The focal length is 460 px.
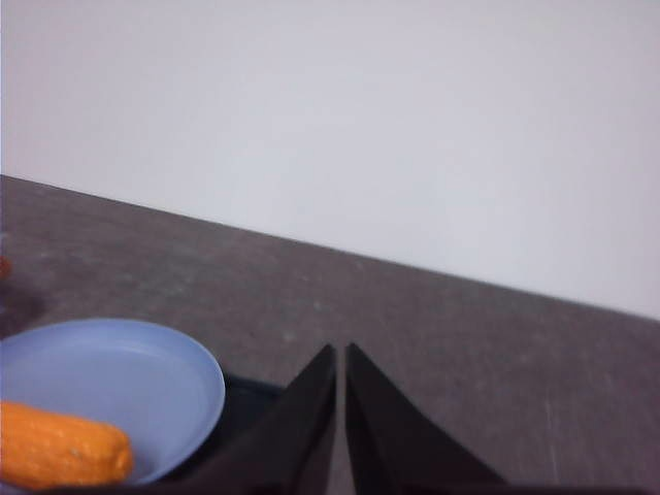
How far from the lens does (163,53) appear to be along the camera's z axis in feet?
2.34

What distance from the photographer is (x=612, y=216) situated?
0.69 meters

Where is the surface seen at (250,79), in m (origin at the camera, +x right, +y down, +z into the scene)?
(-0.134, -0.252, 0.707)

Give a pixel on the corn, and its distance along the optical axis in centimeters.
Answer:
(62, 452), 27.6 centimeters

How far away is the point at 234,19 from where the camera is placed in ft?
2.23

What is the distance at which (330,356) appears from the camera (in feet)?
0.37

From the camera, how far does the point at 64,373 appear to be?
39.4 centimetres

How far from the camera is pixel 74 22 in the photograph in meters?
0.72

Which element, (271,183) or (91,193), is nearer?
(271,183)

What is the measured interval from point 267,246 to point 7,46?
1.735 ft

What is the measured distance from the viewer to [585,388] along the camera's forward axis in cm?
53.0

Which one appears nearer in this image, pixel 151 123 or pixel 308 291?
pixel 308 291

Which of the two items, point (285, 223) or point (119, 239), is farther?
point (285, 223)

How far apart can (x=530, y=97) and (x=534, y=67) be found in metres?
0.04

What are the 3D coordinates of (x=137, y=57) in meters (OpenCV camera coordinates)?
(-0.309, -0.292, 0.721)

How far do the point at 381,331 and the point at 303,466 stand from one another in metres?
0.50

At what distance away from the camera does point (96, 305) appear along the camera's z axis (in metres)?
0.51

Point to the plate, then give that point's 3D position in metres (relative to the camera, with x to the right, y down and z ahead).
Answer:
(134, 382), at (-0.175, 0.117, 0.402)

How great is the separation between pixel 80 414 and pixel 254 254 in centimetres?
36.6
